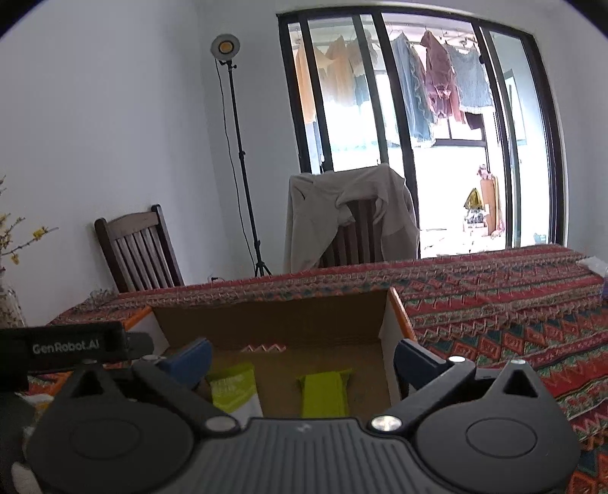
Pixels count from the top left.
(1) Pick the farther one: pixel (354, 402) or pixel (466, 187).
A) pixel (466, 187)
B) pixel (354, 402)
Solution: A
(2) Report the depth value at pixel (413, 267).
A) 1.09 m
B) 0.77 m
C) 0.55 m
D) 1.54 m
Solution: C
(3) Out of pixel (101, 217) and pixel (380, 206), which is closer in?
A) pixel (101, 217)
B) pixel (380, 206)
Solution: A
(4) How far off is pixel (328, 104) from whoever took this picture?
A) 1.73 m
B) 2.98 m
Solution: A
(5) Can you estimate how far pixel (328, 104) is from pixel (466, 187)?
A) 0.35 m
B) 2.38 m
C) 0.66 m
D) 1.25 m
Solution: B
